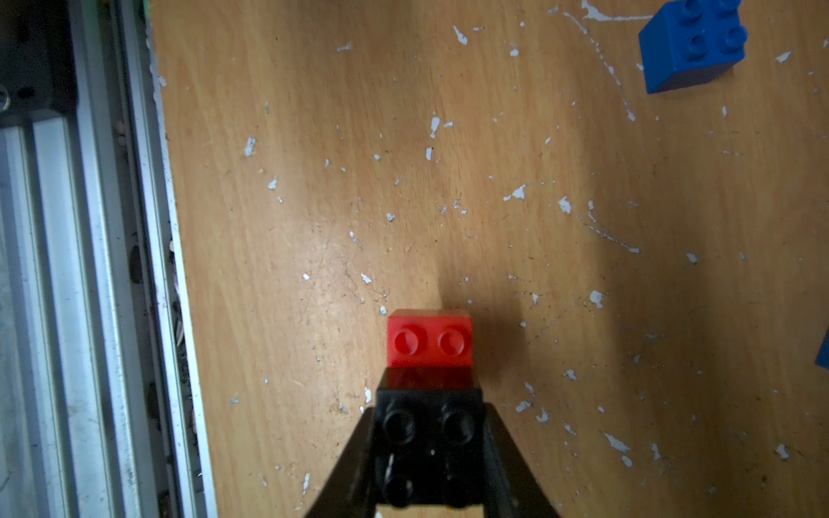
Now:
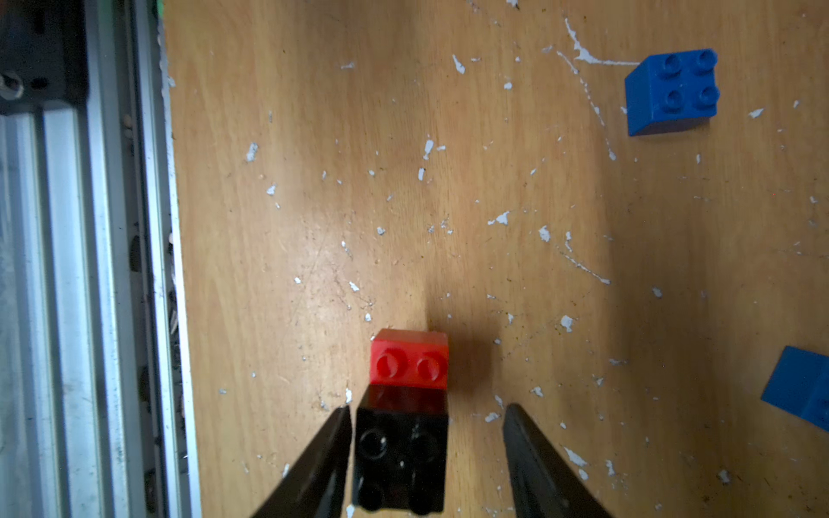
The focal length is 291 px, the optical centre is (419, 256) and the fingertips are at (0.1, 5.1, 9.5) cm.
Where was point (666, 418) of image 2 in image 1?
[713, 392]
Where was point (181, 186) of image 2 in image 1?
[179, 189]
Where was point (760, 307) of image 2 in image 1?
[806, 264]
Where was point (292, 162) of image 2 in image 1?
[292, 153]
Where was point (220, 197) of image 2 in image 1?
[220, 196]
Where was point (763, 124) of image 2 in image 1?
[791, 69]
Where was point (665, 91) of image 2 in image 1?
[687, 37]
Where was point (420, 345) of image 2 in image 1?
[441, 318]
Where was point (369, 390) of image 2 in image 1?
[388, 371]
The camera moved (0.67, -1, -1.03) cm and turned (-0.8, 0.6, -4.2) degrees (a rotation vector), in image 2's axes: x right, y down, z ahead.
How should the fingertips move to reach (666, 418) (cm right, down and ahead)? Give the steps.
Same point in image 1: (713, 392)
Lens distortion: small
Without the rotation = (713, 392) rotated by (0.8, -0.6, 4.2) degrees = (695, 406)
Parallax in x = 695 − 666 = 29 px
Pixels from centre = 695 − 419 = 276 px
Depth = (focal length × move right − pixels from centre × move ahead) ÷ parallax = (291 × 0.67 − 276 × (-1.03)) ÷ 29 = (194.97 − (-284.28)) ÷ 29 = 479.25 ÷ 29 = 16.5 cm
Right of the camera ≈ 14.0 cm
Down from the camera ≈ 8.6 cm
From the fingertips = (right, down, depth) − fingertips = (14.0, 8.6, 16.5) − (0.1, 5.1, 9.5) = (13.9, 3.5, 7.0) cm
If I closed now, would that point be between the fingertips? no
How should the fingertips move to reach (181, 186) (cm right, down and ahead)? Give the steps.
Same point in image 1: (179, 189)
Lens distortion: small
Without the rotation = (179, 189) rotated by (0.8, -0.6, 4.2) degrees = (179, 166)
Parallax in y = 166 − 186 = -20 px
Pixels from centre = 166 − 256 = -90 px
Depth = (focal length × move down − pixels from centre × move ahead) ÷ parallax = (291 × (-1) − (-90) × (-1.03)) ÷ (-20) = (-291 − 92.7) ÷ (-20) = -383.7 ÷ (-20) = 19.2 cm
Right of the camera ≈ -15.8 cm
Down from the camera ≈ -4.3 cm
From the fingertips = (right, down, depth) − fingertips = (-15.8, -4.3, 19.2) − (0.1, 5.1, 9.5) = (-15.9, -9.4, 9.7) cm
If I closed now, would that point be between the fingertips? no
